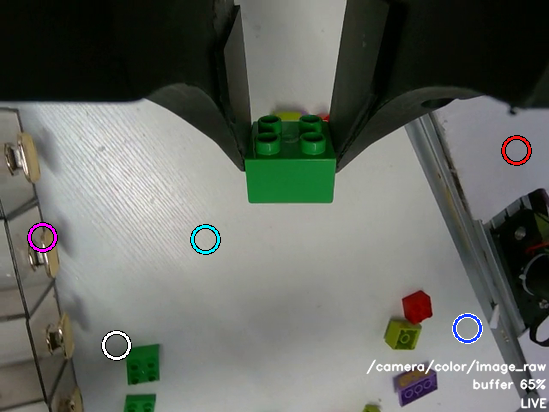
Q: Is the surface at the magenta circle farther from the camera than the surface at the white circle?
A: no
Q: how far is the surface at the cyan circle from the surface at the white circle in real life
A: Best guess: 0.14 m.
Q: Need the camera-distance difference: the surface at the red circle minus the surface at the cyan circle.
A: The gap is 0.10 m.
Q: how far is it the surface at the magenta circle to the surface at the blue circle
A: Straight line: 0.57 m.
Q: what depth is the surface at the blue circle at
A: 0.51 m, roughly.
